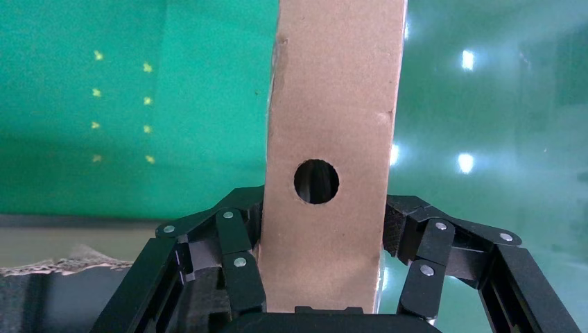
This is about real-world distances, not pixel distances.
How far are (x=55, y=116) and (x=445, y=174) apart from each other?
0.77m

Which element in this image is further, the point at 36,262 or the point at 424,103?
the point at 424,103

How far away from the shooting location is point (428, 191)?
0.70m

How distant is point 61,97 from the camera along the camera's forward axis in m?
0.44

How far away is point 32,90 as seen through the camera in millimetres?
426

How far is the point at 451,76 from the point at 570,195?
0.59 meters

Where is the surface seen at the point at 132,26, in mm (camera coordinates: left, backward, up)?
(262, -481, 230)

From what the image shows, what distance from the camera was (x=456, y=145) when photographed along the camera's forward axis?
72.8cm

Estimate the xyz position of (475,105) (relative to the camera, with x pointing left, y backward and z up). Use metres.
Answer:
(-0.445, -0.746, 0.159)

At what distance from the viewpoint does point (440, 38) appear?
0.70m

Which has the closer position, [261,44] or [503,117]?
[261,44]

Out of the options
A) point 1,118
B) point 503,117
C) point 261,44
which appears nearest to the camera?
point 1,118

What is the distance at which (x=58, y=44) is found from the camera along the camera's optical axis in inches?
17.23

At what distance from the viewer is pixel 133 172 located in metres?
0.48

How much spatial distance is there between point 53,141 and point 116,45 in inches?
6.83

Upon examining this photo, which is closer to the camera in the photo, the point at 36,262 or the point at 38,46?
the point at 36,262

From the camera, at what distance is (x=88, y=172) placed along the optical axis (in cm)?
45.8

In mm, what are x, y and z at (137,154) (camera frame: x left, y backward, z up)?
(256, -486, 25)

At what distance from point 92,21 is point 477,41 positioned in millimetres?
818

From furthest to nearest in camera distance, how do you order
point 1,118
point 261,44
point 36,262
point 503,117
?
point 503,117 > point 261,44 > point 1,118 > point 36,262

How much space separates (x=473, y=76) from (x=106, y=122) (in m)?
0.80

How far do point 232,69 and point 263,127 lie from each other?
119mm

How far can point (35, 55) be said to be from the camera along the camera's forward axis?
427 mm
